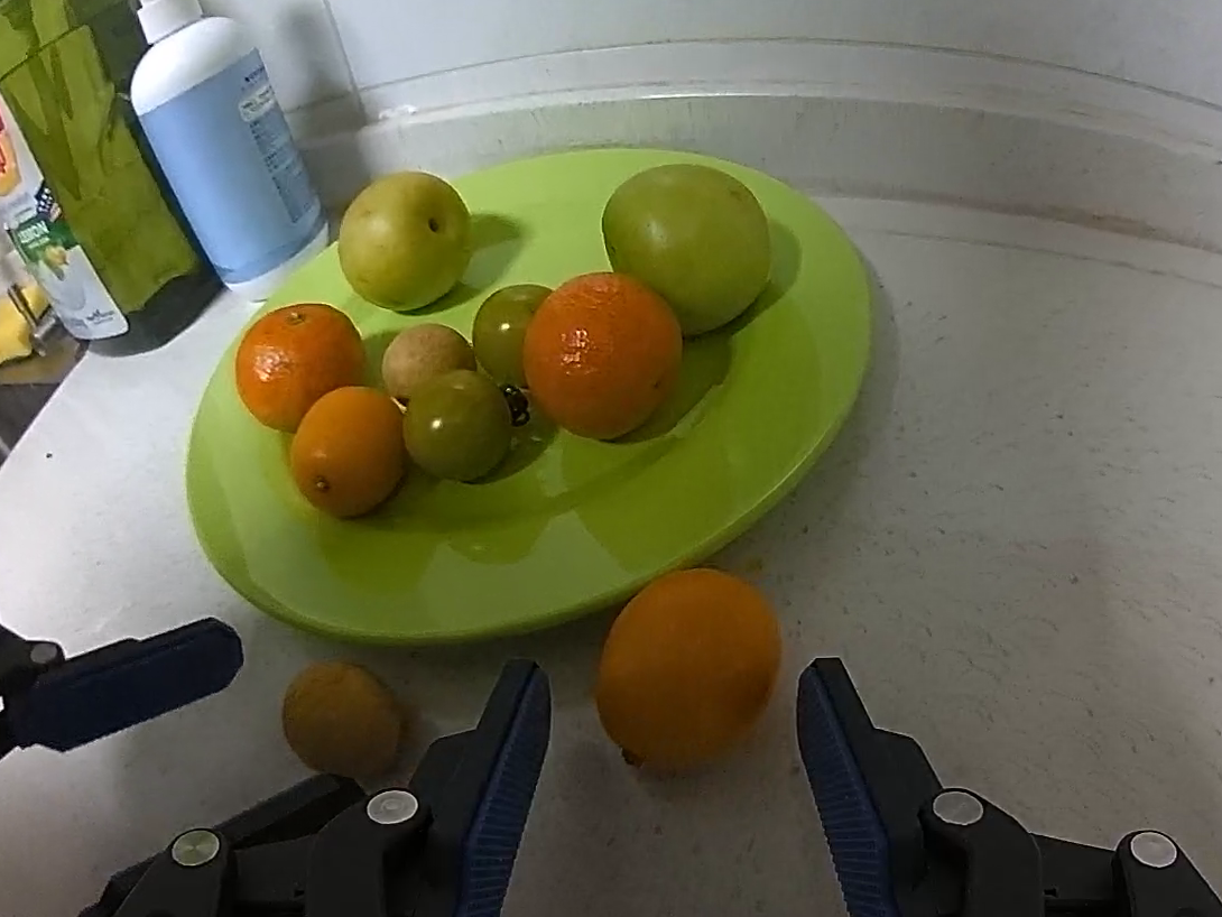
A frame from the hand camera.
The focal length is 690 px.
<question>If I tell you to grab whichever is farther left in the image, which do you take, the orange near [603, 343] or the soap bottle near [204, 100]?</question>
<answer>The soap bottle.</answer>
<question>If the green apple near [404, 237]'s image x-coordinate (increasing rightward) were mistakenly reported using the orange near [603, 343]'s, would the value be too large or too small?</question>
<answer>Too large.</answer>
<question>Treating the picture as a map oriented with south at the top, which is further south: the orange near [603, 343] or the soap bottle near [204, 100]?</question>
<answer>The soap bottle.</answer>
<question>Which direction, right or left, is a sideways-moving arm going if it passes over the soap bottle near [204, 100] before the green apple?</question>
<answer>Right.</answer>
